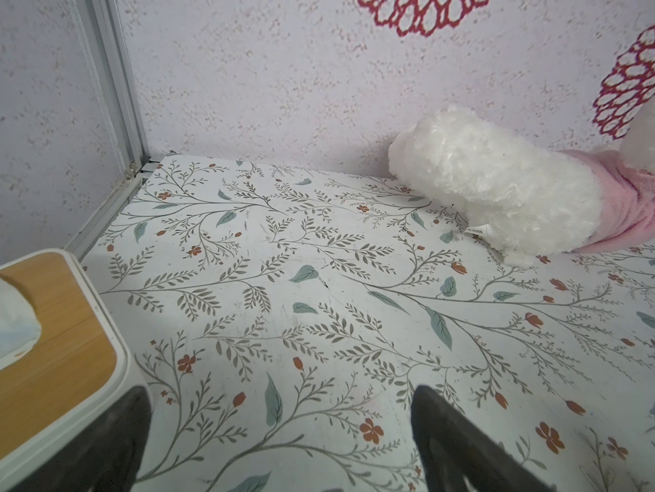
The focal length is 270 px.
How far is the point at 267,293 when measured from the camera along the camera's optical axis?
245mm

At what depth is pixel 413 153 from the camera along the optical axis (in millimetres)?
286

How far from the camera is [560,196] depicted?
0.29 m

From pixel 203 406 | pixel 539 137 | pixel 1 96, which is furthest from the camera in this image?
pixel 539 137

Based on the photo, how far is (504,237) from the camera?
1.058 feet

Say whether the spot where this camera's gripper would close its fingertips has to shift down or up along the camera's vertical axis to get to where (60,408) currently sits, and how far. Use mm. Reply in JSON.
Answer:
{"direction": "down", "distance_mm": 19}

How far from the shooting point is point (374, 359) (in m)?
0.22

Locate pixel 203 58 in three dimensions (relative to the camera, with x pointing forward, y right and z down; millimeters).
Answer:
(345, -167, -237)

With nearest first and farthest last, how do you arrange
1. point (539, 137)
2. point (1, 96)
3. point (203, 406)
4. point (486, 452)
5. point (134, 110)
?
point (486, 452), point (203, 406), point (1, 96), point (134, 110), point (539, 137)

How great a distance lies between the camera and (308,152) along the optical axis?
17.33 inches

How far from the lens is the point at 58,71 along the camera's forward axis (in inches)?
10.27

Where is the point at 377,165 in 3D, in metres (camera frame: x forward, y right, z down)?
(0.464, 0.076, -0.124)

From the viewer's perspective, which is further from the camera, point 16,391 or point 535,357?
point 535,357

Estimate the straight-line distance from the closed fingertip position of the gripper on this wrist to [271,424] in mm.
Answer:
103

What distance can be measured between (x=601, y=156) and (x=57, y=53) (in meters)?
0.56

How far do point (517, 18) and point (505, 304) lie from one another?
0.32 meters

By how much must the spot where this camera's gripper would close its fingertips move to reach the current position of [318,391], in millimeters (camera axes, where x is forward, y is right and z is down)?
(103, 7, 47)

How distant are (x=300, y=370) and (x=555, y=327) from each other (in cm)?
23.7

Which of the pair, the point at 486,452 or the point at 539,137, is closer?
the point at 486,452

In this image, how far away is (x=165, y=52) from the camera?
0.34m

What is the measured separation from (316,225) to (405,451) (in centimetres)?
20.9

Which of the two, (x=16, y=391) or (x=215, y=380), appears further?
(x=215, y=380)

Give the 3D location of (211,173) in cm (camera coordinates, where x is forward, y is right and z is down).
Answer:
(36.4, -16.5, -9.6)

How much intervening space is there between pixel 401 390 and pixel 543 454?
91 millimetres

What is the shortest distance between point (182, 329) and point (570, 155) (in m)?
0.38

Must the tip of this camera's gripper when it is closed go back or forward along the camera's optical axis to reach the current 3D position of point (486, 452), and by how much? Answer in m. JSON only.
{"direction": "back", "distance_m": 0.024}

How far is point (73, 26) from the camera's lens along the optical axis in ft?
0.91
